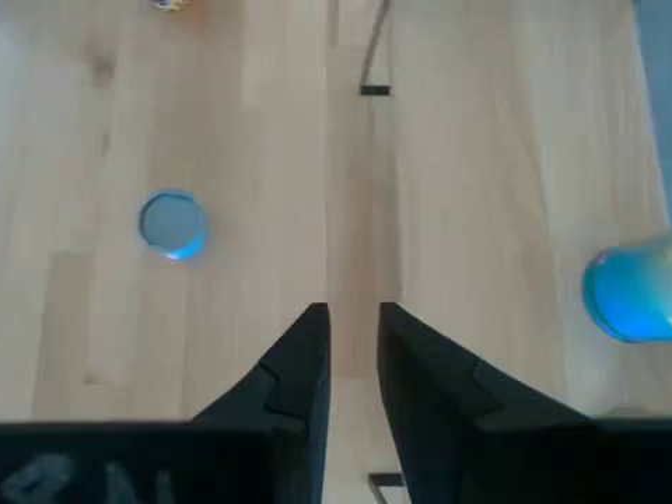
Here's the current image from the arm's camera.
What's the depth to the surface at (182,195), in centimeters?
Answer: 44.0 cm.
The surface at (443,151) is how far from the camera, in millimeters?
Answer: 338 mm.
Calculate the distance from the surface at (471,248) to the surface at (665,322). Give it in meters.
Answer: 0.116 m.
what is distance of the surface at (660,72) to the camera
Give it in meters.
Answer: 1.572 m.
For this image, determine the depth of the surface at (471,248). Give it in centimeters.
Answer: 32.4 cm.
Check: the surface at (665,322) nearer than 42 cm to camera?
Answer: Yes.
